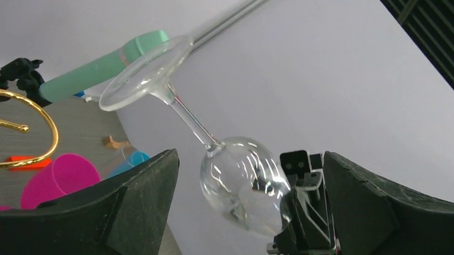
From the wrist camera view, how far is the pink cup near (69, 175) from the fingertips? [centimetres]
roughly 42.2 cm
